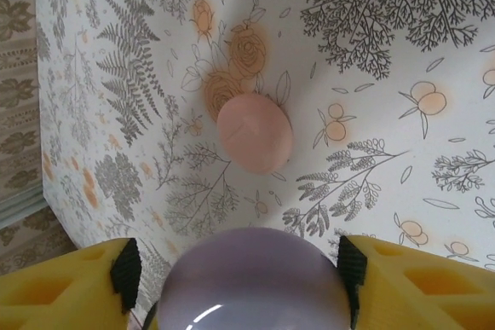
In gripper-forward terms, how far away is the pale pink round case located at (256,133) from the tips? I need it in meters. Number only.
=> 0.094
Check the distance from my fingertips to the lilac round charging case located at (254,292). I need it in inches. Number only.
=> 0.8
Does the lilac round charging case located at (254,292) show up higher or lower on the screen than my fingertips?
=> lower
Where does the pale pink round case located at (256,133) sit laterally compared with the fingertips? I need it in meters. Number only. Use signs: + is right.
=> +0.011
